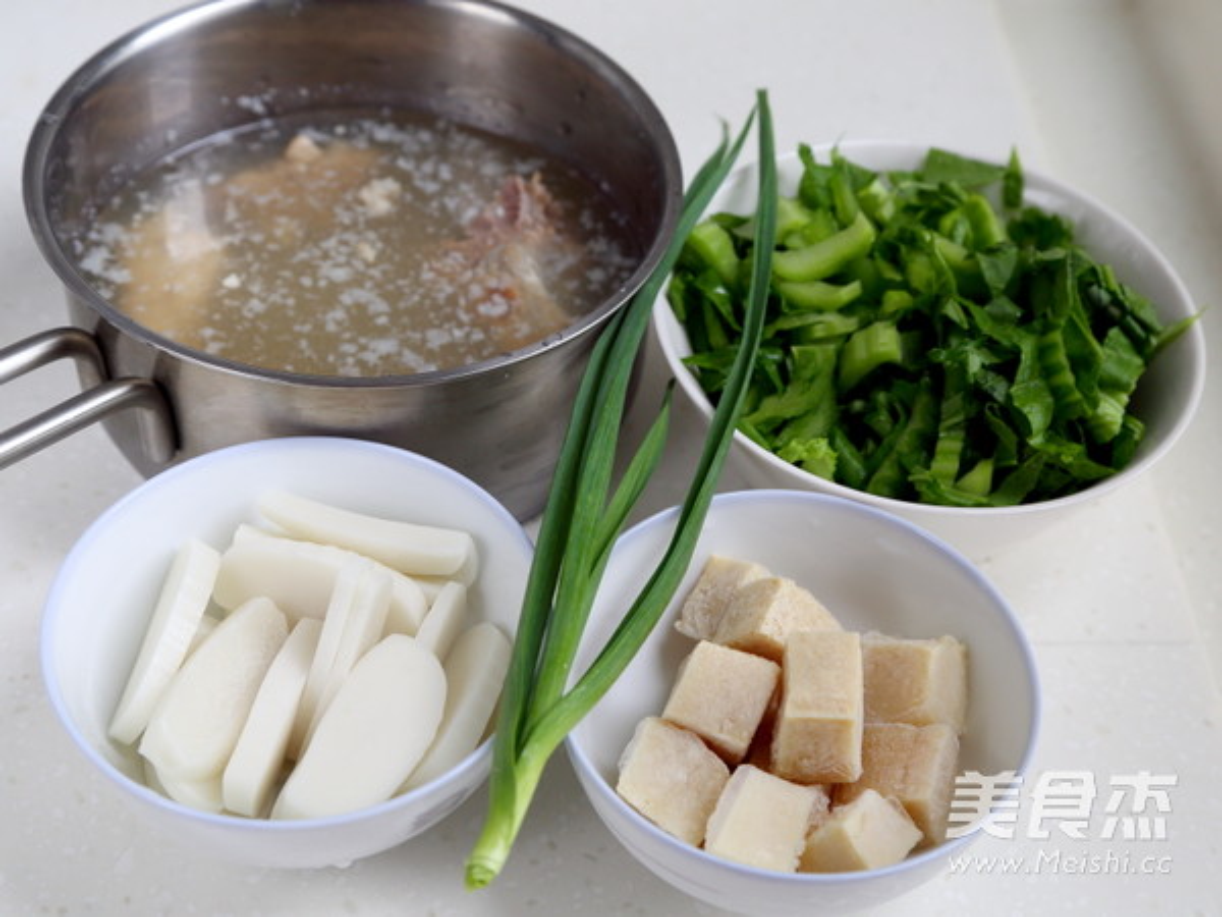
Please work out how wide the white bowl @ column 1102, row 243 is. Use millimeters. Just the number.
151
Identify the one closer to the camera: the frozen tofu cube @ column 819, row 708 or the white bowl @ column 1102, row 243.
frozen tofu cube
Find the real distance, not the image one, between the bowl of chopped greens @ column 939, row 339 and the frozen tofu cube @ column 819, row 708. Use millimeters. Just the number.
142
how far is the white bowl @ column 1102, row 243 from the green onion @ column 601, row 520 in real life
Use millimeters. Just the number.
209
